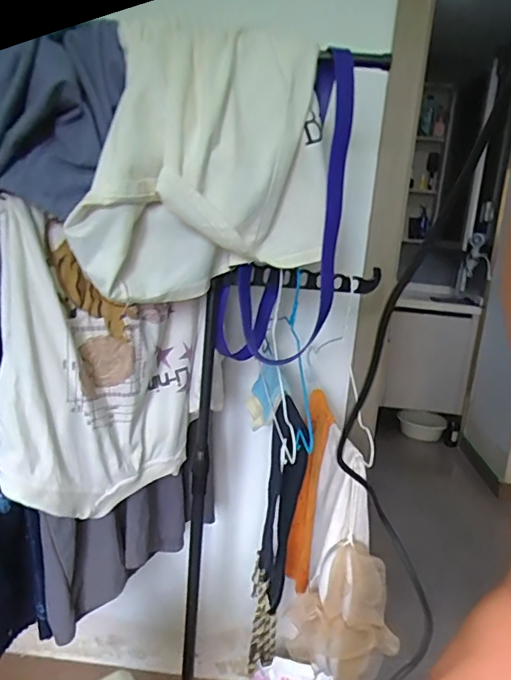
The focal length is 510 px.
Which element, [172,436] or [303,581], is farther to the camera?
[303,581]

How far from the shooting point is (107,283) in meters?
0.66

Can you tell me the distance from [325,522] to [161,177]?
1.893ft

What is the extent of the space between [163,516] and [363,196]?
69.8 centimetres

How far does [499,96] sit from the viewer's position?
2.29 metres

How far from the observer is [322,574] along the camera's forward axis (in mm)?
774

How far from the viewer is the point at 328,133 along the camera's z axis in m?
0.72

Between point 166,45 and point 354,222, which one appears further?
point 354,222

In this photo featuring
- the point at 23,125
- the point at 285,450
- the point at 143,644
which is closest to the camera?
the point at 23,125

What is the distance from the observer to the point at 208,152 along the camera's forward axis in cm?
64.7

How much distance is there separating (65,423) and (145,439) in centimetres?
15.4

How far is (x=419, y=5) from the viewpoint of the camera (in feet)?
2.85

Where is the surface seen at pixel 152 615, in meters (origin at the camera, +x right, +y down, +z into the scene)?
(-0.243, 0.653, 1.215)

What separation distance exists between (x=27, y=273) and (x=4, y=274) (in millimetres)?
33

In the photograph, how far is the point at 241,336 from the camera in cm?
86.4

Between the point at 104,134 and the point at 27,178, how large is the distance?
4.30 inches

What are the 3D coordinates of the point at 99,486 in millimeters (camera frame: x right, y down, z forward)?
(-228, 215, 752)

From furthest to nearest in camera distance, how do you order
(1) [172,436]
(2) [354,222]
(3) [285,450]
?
(2) [354,222], (1) [172,436], (3) [285,450]

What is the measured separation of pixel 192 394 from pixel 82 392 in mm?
215

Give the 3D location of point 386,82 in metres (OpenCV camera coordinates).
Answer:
(0.228, -0.449, 0.894)

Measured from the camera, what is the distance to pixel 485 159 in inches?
97.69

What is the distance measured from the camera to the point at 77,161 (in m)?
0.66

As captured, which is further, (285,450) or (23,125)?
(285,450)
